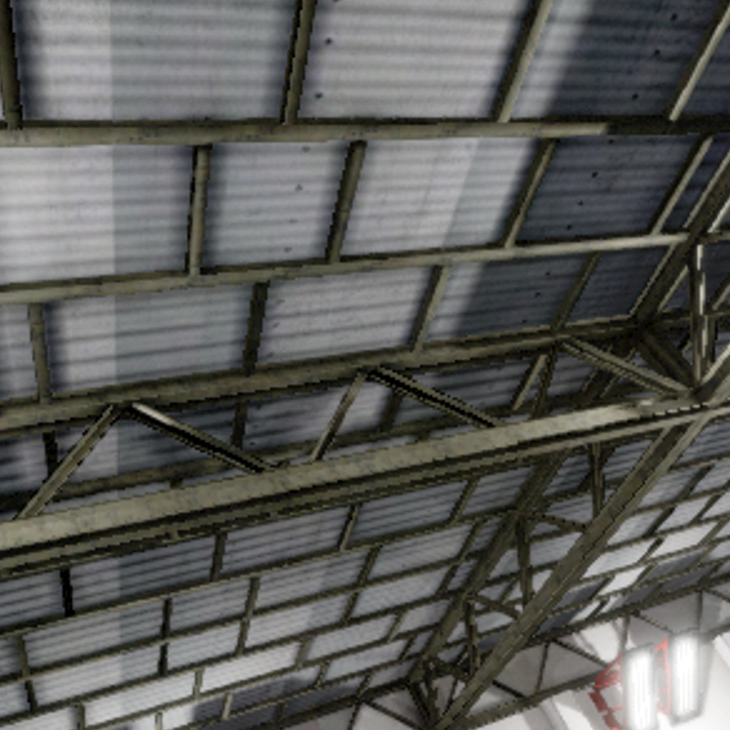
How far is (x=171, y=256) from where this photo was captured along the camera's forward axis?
503cm

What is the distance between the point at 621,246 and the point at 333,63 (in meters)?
3.10

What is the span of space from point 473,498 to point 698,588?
887cm

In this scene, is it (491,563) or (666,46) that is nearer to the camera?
(666,46)

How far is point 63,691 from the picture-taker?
8181 mm

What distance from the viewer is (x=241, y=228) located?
5.12m

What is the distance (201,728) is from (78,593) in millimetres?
4666

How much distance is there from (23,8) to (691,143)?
4.64 meters

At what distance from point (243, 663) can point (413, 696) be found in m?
3.93

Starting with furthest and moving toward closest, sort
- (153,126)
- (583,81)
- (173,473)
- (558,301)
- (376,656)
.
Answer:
(376,656) > (558,301) > (173,473) > (583,81) > (153,126)

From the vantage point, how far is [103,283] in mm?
4858

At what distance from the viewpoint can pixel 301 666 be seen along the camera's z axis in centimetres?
1022

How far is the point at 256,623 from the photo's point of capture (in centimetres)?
894

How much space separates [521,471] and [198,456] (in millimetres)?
4042

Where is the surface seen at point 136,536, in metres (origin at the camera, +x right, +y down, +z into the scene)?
(-1.42, 1.08, 4.81)

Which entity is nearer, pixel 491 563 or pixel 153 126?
pixel 153 126

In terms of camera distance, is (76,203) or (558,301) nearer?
(76,203)

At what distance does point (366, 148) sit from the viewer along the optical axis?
5.13m

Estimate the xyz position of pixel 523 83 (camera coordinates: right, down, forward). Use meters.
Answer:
(0.96, -1.64, 5.32)

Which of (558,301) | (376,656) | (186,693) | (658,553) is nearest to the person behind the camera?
(558,301)

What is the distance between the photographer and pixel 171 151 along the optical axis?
15.0ft

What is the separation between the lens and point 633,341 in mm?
7587

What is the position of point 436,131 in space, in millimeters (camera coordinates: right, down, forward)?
(418, -1337, 5178)
